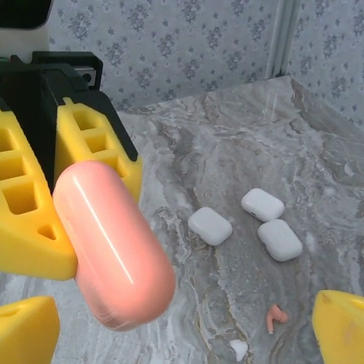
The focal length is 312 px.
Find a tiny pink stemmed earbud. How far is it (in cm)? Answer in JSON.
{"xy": [275, 316], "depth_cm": 35.1}
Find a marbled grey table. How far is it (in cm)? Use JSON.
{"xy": [340, 183], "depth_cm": 50.8}
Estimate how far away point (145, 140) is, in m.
0.60
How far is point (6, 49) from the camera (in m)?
0.14
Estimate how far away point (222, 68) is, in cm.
77.7
